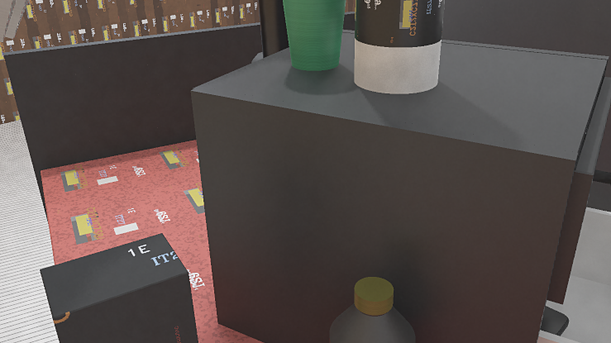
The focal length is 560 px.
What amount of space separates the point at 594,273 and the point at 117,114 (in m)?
0.794

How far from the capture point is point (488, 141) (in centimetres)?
38.0

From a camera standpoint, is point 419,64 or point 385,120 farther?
point 419,64

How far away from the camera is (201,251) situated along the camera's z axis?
73.9 centimetres

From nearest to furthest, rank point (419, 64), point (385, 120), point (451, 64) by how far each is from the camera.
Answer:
point (385, 120), point (419, 64), point (451, 64)

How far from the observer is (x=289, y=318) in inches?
21.66

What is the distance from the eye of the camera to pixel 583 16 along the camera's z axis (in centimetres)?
80.9

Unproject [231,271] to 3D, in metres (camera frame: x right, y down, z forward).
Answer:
(-0.075, 0.102, 0.566)

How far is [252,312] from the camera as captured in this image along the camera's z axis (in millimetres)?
576

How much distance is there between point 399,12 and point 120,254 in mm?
293

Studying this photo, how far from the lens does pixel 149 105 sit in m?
1.021

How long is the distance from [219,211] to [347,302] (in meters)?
0.150

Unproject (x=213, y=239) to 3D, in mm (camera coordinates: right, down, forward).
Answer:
(-92, 68, 560)

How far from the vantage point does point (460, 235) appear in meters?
0.415

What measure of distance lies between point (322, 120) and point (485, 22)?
26.32 inches

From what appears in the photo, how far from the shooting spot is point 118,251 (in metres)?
0.439
